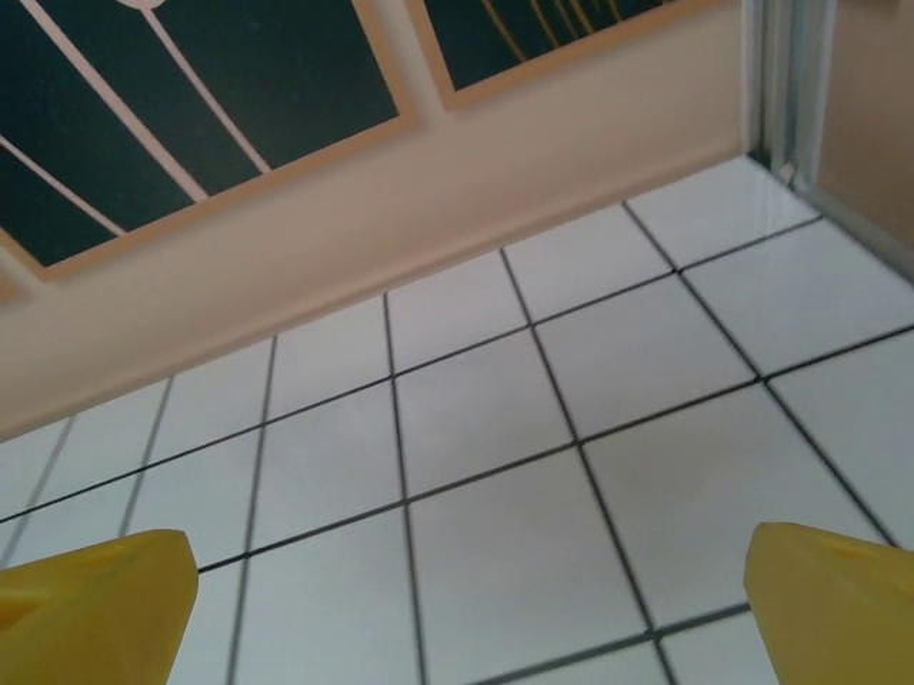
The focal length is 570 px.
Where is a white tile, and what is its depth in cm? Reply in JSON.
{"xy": [521, 578], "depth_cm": 26.1}
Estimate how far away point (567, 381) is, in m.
0.332
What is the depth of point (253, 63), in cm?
37.3
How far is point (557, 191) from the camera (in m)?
0.458
